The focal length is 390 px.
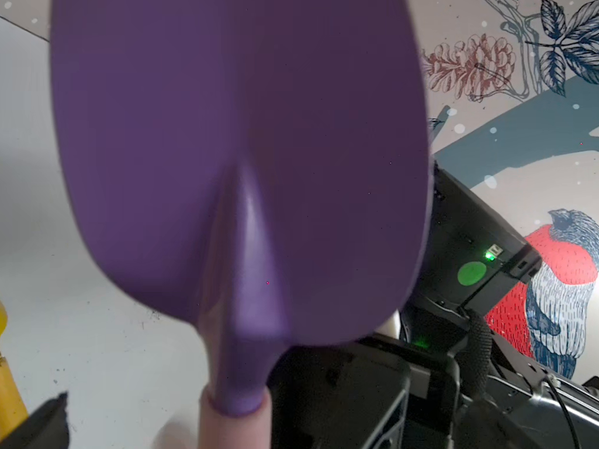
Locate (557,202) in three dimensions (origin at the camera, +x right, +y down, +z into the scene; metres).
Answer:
(0.439, -0.038, 0.715)

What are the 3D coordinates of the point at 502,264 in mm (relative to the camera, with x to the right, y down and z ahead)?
(95, 17, 197)

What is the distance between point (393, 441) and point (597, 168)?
0.755 m

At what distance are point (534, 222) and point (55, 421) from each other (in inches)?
30.99

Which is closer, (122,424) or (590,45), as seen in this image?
(122,424)

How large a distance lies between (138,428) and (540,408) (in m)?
0.373

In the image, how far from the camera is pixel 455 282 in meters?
0.205

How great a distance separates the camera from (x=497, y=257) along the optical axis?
0.197 m

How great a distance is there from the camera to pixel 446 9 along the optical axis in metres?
0.712

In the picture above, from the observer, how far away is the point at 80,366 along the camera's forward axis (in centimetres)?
38.3

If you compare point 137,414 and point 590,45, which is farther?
point 590,45

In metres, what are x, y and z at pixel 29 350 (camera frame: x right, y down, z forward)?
(-0.239, 0.103, 0.337)

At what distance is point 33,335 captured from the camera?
0.347 metres

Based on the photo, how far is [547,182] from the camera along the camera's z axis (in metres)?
0.715

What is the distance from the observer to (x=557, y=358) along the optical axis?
0.737 metres

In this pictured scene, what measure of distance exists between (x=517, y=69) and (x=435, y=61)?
5.37 inches

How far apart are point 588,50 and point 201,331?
0.845m

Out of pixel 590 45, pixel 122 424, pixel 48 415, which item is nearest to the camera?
pixel 48 415

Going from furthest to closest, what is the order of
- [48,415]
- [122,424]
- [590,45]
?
[590,45], [122,424], [48,415]

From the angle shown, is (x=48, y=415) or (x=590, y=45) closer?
(x=48, y=415)

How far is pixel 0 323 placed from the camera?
0.971 ft

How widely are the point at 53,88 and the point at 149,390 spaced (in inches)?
18.74

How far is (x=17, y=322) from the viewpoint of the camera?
338mm
